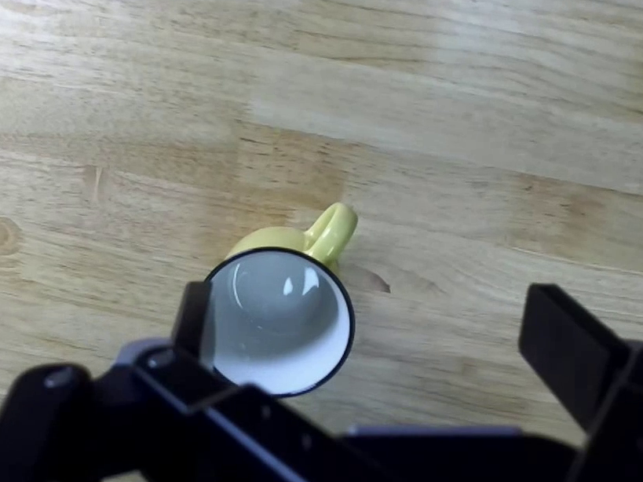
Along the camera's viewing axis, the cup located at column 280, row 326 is 43 cm out.
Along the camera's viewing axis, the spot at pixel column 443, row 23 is 38 cm out.
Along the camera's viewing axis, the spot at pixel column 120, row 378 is 11 cm out.
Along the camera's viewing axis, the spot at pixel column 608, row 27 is 39 cm out.
